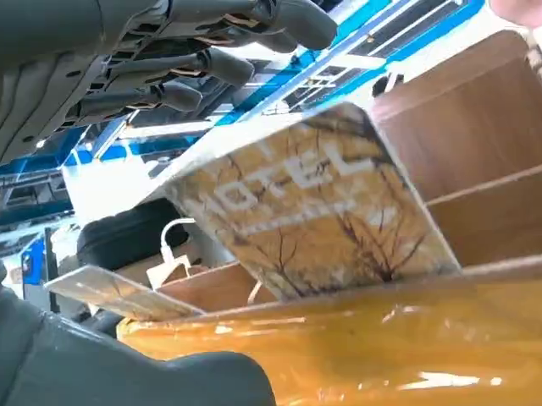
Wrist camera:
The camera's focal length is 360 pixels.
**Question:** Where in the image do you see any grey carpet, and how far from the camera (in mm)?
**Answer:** can't see any grey carpet

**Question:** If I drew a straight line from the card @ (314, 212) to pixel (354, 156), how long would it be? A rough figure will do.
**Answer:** 19 mm

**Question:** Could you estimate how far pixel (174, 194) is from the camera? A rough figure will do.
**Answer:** 93 mm

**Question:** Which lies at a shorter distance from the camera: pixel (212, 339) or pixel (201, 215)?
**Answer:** pixel (201, 215)

